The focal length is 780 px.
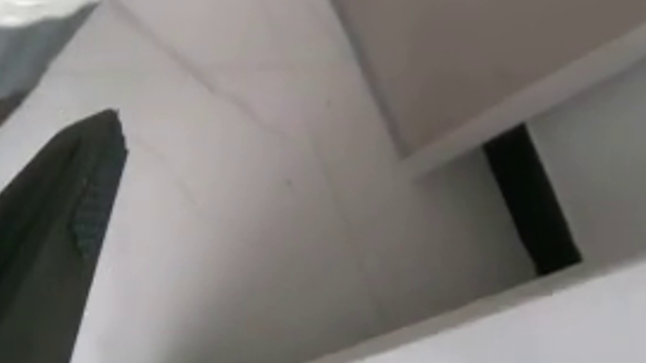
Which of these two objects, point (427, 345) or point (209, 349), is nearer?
point (427, 345)

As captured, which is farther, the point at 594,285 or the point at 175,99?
the point at 175,99

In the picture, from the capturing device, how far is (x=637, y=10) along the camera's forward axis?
0.989 meters

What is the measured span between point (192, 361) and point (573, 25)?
0.665 meters

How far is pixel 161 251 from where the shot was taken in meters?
0.915

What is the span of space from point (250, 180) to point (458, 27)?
399mm

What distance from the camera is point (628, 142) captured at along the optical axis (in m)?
1.132

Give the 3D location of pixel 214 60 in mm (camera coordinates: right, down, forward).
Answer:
(-151, -172, 1098)

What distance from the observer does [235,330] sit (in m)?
0.930

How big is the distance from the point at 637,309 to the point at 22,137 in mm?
692

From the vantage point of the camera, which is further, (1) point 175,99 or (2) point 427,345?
(1) point 175,99

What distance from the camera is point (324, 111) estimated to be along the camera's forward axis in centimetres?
118.4

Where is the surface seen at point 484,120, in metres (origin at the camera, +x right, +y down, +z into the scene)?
(0.245, -0.092, 1.148)

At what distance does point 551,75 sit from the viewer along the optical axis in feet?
3.502

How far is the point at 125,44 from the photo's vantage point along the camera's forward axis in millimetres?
1013

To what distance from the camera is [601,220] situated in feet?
3.905

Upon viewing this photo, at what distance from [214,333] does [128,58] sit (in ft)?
1.221

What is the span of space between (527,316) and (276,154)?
0.695 m

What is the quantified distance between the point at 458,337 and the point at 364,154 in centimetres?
75.1

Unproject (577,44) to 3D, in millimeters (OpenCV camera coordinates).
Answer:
(354, -191, 1046)

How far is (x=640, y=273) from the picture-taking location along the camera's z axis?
0.377 metres
